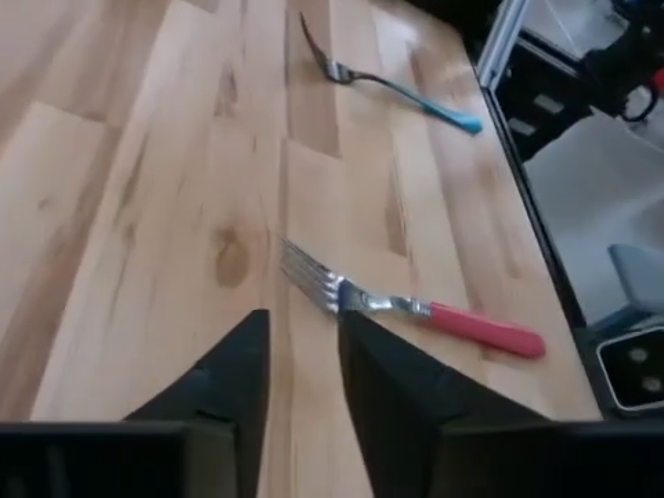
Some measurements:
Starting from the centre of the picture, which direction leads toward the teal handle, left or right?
right

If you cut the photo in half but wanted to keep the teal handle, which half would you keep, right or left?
right

